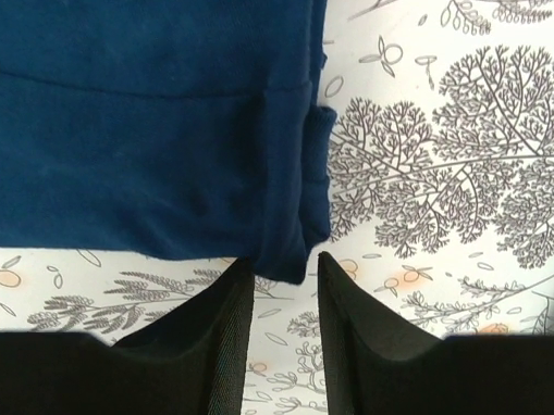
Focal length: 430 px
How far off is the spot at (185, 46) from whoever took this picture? 11.0 cm
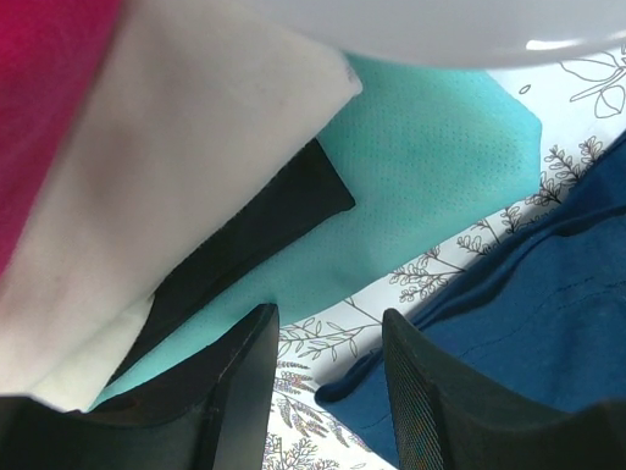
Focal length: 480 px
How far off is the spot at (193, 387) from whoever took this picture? 8.4 cm
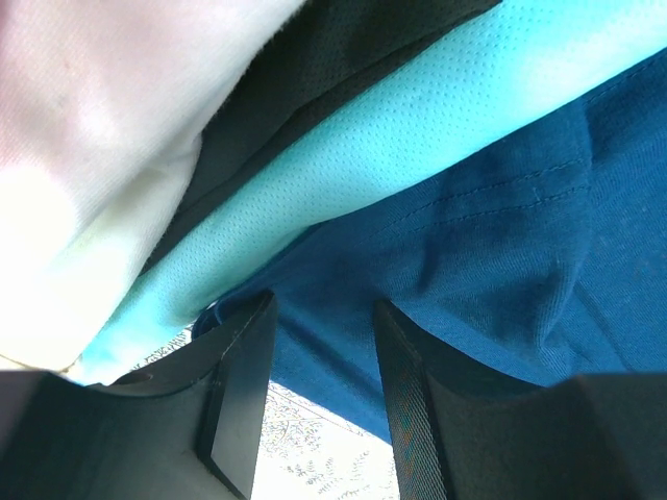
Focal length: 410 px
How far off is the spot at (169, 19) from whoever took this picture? 6.1 cm
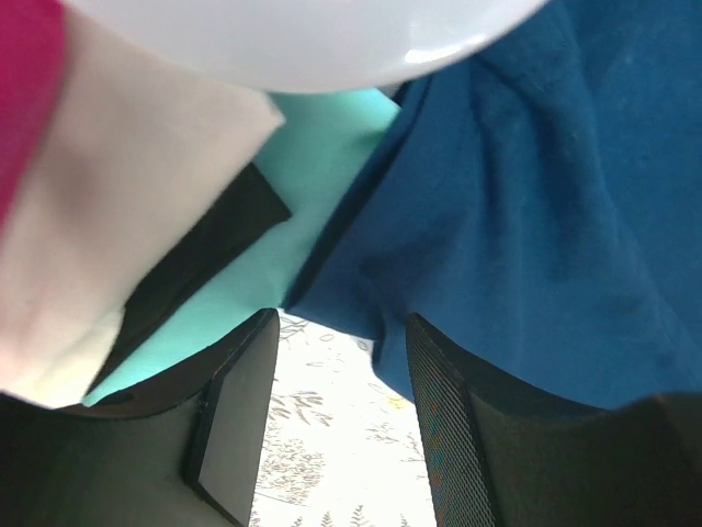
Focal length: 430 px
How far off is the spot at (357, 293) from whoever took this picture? 15.8 cm
